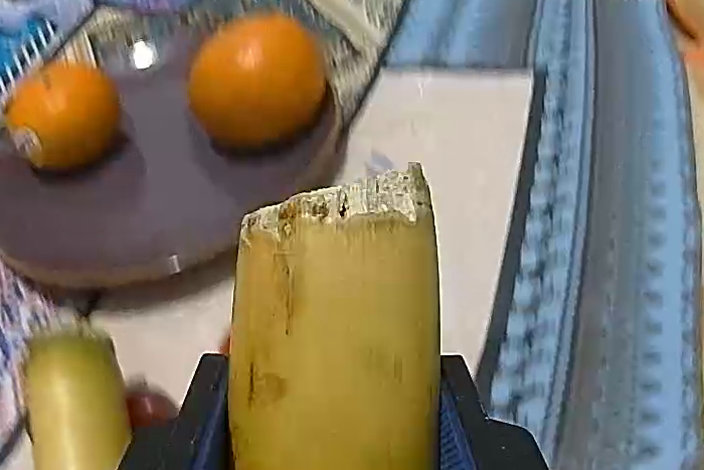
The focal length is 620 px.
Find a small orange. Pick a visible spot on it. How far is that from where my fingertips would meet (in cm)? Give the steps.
Where the fingertips would meet: pixel (332, 395), depth ≈ 12.9 cm
Small orange: pixel (256, 82), depth ≈ 27.4 cm
Ahead = object depth - fingertip depth = 27.4 - 12.9 = 14.5 cm
Right of the fingertips ≈ -3.3 cm
Down from the fingertips ≈ -10.0 cm
Distance = sqrt(ahead^2 + right^2 + down^2) = sqrt(14.5^2 + (-3.3)^2 + (-10.0)^2) = 17.9 cm
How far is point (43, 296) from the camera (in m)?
0.268
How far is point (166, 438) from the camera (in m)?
0.089
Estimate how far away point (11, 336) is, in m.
0.253
